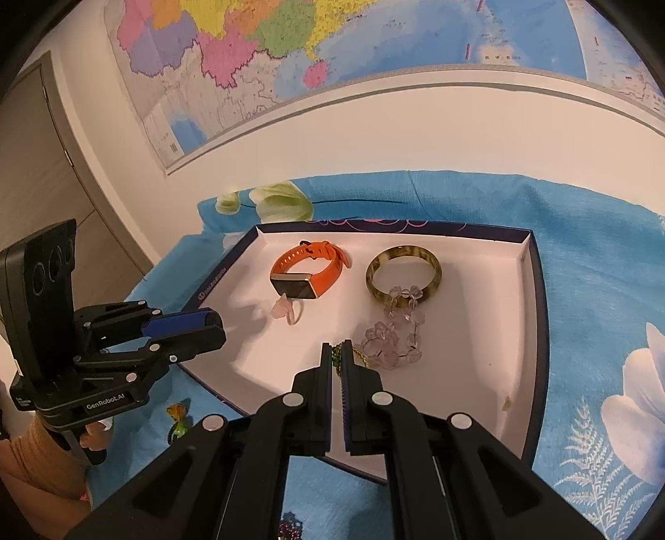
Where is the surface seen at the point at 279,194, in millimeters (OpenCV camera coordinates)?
(-79, -135, 347)

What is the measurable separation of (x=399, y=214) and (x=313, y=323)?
0.151m

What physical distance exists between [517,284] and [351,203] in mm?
202

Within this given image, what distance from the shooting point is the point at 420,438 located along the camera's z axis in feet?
0.192

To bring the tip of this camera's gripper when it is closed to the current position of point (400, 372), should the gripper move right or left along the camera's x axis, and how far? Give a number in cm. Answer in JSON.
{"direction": "right", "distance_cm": 4.0}

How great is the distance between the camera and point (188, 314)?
0.161 metres

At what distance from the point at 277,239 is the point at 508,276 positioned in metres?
0.247

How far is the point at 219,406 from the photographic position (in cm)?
17.3

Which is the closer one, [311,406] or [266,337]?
[311,406]

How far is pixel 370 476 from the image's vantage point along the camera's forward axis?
91mm

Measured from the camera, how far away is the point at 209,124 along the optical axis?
1.052ft

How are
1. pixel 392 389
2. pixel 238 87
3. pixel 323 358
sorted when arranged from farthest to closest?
pixel 238 87, pixel 392 389, pixel 323 358

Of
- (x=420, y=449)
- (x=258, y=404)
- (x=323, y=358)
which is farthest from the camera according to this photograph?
(x=258, y=404)

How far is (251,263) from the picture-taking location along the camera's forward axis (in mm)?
292

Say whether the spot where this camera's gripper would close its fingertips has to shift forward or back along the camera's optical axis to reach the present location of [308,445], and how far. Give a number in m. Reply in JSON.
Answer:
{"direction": "back", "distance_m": 0.064}

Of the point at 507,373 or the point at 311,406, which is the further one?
the point at 507,373

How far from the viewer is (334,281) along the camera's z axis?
0.728ft

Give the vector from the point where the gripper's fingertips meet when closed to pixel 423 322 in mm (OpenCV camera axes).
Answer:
(60, -13, 37)

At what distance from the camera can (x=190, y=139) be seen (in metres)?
0.365

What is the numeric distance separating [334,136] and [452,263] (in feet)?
0.644

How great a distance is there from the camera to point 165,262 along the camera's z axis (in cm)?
41.6

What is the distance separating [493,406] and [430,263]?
123mm

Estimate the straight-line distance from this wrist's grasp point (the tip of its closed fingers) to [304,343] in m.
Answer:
0.066

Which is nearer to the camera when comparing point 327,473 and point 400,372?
point 327,473

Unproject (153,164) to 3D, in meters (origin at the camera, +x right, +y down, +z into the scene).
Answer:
(-0.484, -0.329, 0.495)

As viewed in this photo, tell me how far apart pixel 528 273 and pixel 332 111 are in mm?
252

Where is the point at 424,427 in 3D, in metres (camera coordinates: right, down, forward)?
(0.026, 0.041, 0.063)
